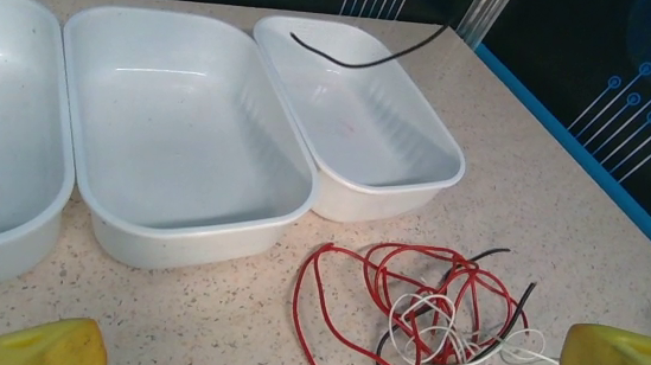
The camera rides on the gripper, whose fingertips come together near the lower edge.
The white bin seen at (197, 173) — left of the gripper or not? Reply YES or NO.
YES.
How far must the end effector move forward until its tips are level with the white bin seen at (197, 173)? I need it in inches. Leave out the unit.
11.1
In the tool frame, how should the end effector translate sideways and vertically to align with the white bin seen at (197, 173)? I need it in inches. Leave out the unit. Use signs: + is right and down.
-4.5, 4.0
